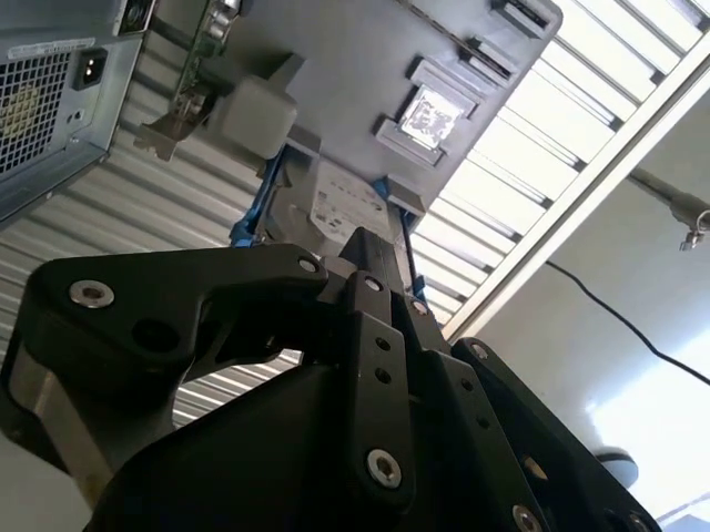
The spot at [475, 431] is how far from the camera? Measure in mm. 77mm
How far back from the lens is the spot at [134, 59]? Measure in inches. 12.0in
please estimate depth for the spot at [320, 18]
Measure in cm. 29.2cm
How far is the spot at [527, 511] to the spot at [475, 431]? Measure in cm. 1.5cm
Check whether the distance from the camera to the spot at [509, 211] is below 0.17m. no
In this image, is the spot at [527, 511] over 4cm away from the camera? yes
